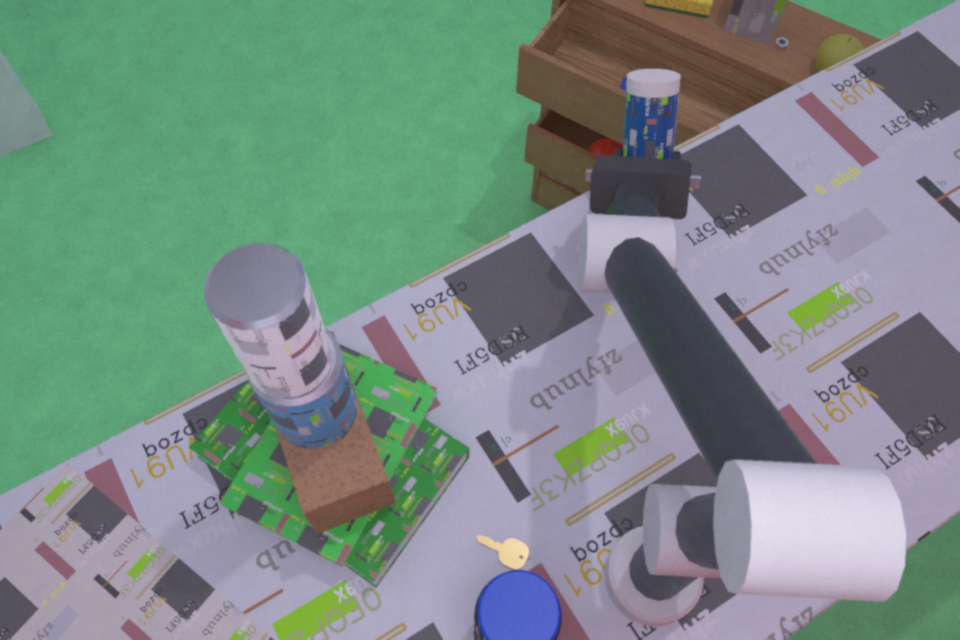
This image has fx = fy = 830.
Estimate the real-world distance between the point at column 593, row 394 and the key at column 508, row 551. 0.189 m
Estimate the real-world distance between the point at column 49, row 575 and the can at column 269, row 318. 0.453 m
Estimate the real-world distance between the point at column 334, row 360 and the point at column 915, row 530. 0.594 m
